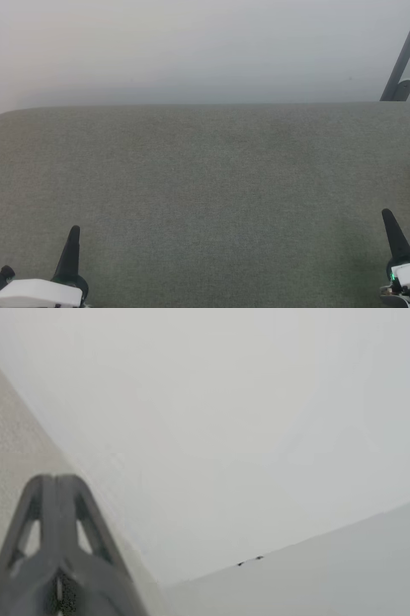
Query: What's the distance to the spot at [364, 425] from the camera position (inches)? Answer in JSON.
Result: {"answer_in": 31.3}
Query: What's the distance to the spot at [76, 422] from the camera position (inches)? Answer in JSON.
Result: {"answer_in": 27.4}
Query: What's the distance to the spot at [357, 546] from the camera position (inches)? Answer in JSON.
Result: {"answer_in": 37.3}
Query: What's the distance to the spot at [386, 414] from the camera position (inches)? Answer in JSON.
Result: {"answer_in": 31.0}
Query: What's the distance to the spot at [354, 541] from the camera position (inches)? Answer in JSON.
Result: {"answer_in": 37.4}
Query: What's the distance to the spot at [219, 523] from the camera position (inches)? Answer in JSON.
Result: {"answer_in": 34.2}
